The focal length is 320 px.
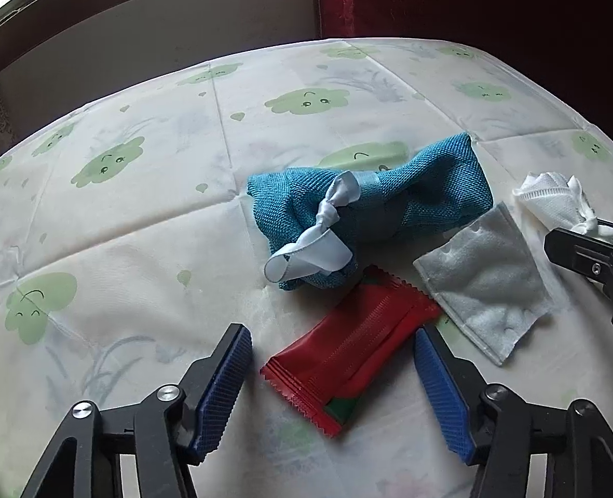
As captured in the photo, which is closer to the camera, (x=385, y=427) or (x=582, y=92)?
(x=385, y=427)

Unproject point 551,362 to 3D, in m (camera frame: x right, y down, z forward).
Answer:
(0.108, 0.052, 0.106)

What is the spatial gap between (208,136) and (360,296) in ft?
0.524

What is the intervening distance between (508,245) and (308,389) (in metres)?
0.099

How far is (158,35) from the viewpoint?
0.538m

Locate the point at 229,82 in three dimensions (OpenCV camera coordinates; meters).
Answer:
(-0.076, -0.155, 0.267)

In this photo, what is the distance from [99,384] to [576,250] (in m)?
0.231

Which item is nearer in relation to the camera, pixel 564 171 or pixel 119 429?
pixel 119 429

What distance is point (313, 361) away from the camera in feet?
0.363

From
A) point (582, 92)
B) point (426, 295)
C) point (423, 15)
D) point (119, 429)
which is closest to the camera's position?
point (119, 429)

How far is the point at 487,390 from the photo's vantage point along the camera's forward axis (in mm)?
71

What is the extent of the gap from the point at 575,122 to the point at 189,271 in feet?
1.246

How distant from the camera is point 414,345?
11.5 cm

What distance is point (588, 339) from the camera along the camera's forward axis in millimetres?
108

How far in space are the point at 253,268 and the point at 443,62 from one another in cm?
32.9

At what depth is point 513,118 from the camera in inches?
8.86

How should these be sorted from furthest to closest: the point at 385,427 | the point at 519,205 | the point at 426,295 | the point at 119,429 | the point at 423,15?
the point at 423,15 → the point at 519,205 → the point at 426,295 → the point at 385,427 → the point at 119,429

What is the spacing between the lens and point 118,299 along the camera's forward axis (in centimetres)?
13.7

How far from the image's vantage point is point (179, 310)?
0.133 m

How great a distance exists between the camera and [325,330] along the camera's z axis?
0.118m

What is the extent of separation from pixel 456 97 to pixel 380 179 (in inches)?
7.46

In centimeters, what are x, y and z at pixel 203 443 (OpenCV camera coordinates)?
(-2.7, 4.8, 6.7)

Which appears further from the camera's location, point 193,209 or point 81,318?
point 193,209
